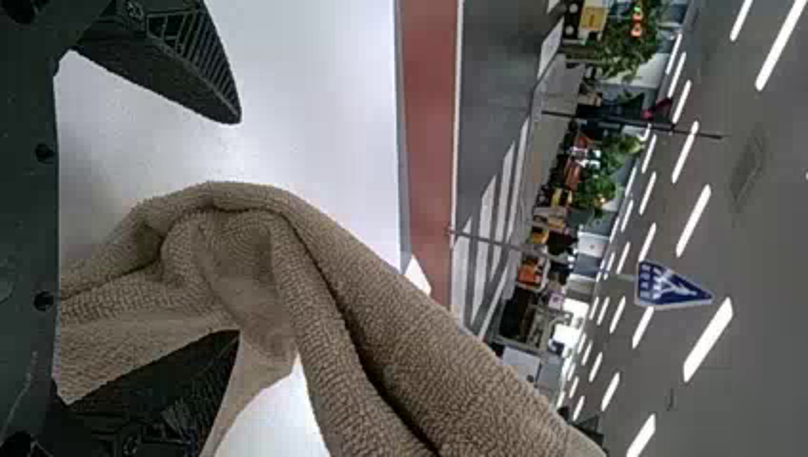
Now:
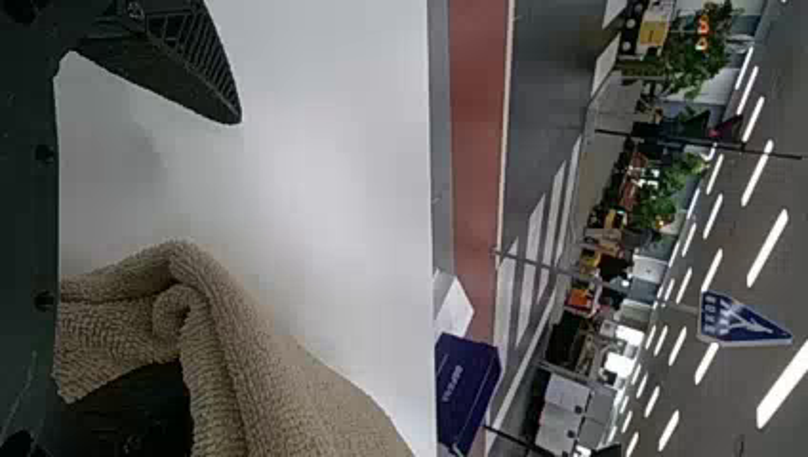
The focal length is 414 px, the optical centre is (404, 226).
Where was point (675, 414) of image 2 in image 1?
[616, 376]
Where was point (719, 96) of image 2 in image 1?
[652, 79]
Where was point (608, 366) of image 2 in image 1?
[557, 337]
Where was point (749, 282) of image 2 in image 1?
[678, 252]
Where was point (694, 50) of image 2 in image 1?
[630, 36]
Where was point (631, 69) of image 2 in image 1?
[574, 53]
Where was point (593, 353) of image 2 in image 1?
[543, 325]
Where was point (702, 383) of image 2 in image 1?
[638, 346]
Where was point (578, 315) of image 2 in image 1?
[528, 290]
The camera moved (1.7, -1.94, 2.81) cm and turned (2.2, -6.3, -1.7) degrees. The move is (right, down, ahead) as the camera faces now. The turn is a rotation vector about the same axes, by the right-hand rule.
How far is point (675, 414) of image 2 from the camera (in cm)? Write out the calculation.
Match in image 1: (616, 376)
Lens distortion: small
With the camera's turn undone = (616, 376) rotated by (-2.2, 6.3, 1.7) degrees = (676, 412)
Parallax in y = 412 − 414 = -2 px, too small to triangulate
Depth by eye ≈ 597.8 cm
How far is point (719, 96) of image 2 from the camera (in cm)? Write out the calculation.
Match in image 1: (652, 79)
Lens distortion: small
With the camera's turn undone = (652, 79) rotated by (-2.2, 6.3, 1.7) degrees = (719, 95)
Parallax in y = 95 − 96 = -1 px, too small to triangulate
Depth by eye ≈ 930.8 cm
